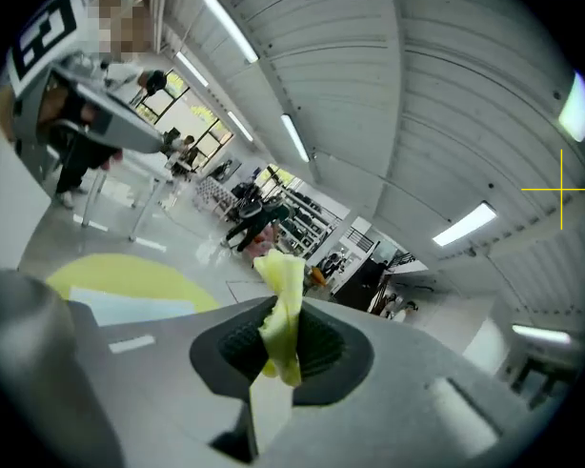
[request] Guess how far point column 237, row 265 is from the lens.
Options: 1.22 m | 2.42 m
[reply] 2.42 m
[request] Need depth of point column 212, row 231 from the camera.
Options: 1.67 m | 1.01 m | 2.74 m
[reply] 2.74 m
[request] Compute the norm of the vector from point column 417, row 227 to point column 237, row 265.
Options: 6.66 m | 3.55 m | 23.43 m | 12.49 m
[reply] 3.55 m
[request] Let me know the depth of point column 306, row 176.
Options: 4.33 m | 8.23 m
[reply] 4.33 m
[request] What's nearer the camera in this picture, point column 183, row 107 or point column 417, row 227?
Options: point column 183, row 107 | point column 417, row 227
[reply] point column 417, row 227
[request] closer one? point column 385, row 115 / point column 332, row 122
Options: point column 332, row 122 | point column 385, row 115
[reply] point column 385, row 115
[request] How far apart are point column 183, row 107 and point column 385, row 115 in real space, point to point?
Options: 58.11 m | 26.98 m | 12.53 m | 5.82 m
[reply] 5.82 m
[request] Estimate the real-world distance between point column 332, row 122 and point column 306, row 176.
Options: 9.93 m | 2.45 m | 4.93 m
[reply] 2.45 m
